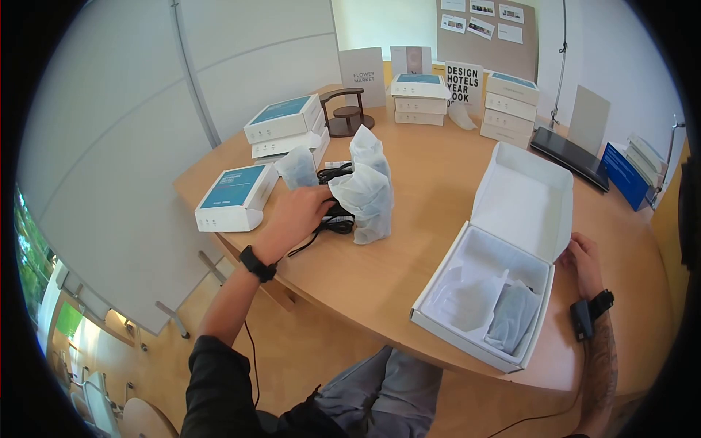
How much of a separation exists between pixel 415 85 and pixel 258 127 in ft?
1.572

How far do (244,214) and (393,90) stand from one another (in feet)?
1.826

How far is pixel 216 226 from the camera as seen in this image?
44.7 centimetres

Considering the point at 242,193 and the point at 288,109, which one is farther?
the point at 288,109

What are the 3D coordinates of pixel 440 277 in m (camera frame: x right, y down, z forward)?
(0.113, 0.086, 0.274)

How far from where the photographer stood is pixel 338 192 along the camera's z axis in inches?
12.10

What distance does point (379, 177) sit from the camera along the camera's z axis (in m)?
0.319

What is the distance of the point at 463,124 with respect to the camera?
652 millimetres

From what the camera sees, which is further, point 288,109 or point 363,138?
point 288,109

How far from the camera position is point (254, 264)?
28.5cm

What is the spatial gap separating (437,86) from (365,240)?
0.538 m

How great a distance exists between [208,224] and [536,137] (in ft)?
3.506

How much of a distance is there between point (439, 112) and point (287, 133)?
483 millimetres

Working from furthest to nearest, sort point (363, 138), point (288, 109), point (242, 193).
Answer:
point (288, 109) → point (242, 193) → point (363, 138)

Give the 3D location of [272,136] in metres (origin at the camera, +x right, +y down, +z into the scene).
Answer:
(-0.213, -0.196, 0.521)

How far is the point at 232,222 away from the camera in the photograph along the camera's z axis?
43.5cm

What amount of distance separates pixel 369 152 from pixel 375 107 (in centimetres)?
58.1

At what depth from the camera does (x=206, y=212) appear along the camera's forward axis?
0.446m

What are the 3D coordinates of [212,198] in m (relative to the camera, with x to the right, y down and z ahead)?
(-0.356, -0.036, 0.474)

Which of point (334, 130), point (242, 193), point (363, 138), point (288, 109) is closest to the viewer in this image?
point (363, 138)

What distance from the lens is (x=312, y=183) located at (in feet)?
1.393

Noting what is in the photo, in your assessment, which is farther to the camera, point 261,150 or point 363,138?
point 261,150

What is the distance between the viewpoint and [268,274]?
0.312 m
